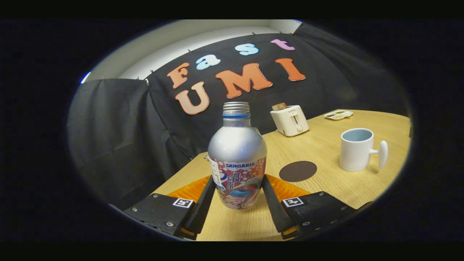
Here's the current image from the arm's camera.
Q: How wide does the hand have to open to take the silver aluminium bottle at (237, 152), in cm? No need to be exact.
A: 6 centimetres
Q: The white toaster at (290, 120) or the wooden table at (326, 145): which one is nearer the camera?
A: the wooden table
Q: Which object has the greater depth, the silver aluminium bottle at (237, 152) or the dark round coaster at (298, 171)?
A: the dark round coaster
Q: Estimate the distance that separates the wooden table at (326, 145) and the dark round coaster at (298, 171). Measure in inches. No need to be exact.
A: 6 inches
